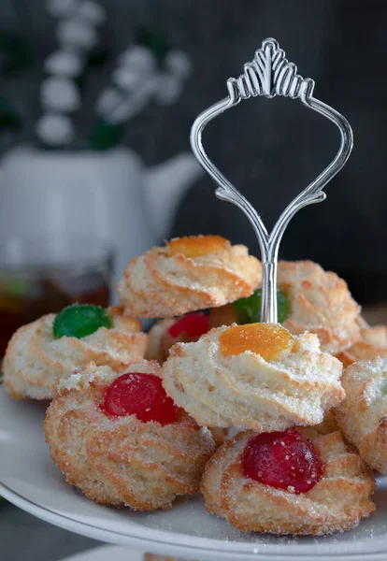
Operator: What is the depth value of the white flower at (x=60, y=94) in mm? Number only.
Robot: 645
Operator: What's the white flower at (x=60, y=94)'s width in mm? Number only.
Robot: 20
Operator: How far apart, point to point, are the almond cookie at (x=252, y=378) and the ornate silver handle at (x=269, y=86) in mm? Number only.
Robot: 85
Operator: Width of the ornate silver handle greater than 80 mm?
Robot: No.
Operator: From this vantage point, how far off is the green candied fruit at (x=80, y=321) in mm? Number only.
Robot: 368
